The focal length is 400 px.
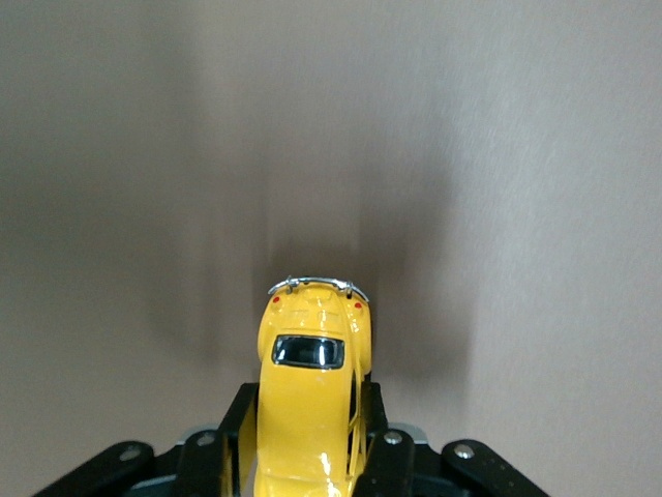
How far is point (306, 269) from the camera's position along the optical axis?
0.554ft

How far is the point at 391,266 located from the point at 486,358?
0.05 metres

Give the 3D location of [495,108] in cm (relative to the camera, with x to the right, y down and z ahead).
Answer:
(6.0, -5.4, 14.9)

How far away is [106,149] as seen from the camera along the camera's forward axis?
17.5cm

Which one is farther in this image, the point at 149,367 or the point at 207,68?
the point at 149,367

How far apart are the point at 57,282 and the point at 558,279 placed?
22.1cm

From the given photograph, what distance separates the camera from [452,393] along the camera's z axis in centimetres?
16.7

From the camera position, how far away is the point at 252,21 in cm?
15.8

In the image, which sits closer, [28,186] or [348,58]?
[348,58]

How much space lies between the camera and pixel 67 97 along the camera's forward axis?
0.17 metres

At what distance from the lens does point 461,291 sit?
161 millimetres

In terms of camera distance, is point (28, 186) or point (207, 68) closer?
point (207, 68)

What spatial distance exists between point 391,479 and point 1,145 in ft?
0.70

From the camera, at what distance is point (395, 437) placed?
4.58 inches

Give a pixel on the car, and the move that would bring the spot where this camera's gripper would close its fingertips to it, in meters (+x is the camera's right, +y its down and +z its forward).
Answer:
(310, 399), offset (0.002, -0.011, -0.024)

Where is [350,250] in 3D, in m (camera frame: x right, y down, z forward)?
(0.007, -0.001, 0.165)

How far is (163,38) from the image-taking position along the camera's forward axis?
164mm

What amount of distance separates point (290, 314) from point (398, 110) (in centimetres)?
8.8
